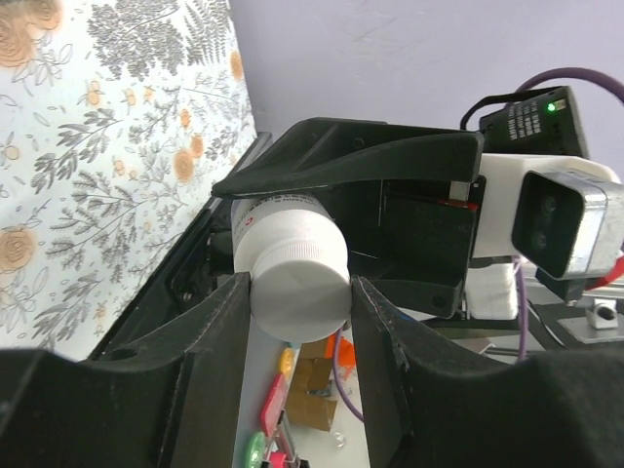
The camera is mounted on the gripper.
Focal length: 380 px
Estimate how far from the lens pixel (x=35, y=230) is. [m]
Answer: Approximately 0.270m
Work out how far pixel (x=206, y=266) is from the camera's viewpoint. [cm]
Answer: Approximately 49.7cm
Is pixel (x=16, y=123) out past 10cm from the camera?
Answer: Yes
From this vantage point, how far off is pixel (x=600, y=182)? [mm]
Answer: Approximately 159mm
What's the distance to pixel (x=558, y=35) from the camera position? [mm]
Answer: Approximately 516mm
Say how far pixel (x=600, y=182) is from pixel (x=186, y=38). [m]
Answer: Approximately 0.441m
